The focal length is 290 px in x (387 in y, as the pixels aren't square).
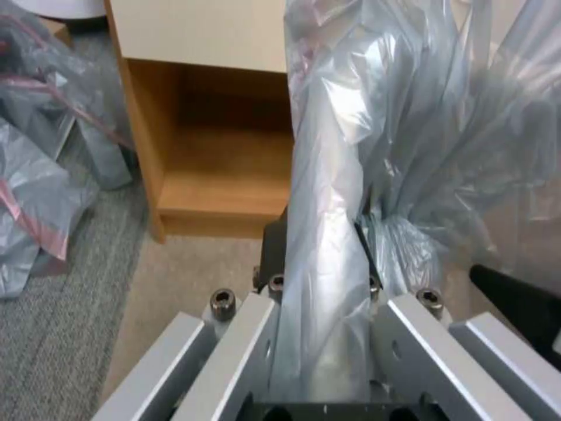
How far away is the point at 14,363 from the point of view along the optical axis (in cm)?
40.0

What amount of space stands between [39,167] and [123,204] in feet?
0.444

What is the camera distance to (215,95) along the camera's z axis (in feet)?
2.234

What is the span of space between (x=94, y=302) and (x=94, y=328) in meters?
0.036

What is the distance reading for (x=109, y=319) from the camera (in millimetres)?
449

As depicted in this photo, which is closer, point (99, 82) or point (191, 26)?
point (191, 26)

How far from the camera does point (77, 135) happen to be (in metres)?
0.655

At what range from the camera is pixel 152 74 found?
43.2cm

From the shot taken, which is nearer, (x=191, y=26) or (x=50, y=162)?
(x=191, y=26)

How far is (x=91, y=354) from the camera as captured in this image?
1.379ft

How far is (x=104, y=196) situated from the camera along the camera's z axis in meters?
0.570

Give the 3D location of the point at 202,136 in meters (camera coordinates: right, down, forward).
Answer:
(-0.161, -0.114, 0.592)

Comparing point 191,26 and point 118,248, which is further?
point 118,248

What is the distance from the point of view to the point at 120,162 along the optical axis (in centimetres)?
56.8

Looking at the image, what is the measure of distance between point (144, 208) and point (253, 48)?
0.363 metres

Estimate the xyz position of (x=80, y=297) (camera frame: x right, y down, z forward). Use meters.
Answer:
(-0.323, 0.106, 0.462)

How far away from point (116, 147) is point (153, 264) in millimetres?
194
